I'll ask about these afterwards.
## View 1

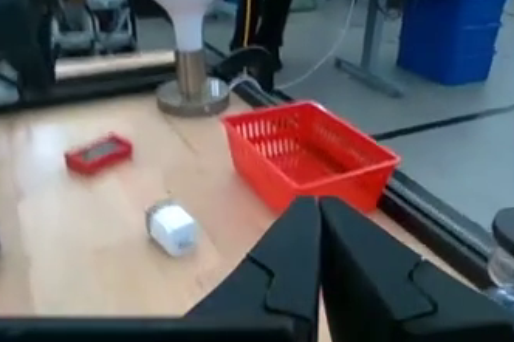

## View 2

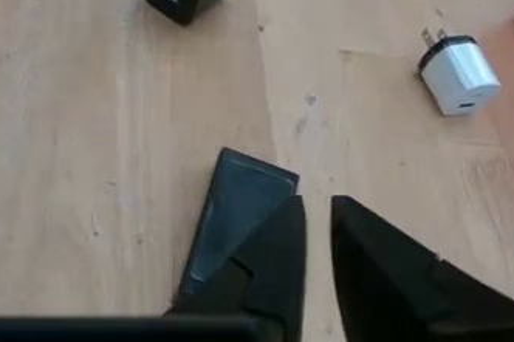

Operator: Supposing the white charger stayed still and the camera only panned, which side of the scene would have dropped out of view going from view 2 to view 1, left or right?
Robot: left
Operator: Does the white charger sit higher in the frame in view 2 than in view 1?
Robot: yes
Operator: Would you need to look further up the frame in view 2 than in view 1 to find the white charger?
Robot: yes
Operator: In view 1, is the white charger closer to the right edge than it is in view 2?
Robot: no
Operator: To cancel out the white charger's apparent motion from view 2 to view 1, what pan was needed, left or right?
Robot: left
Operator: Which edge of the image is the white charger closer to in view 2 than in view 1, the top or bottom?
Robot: top
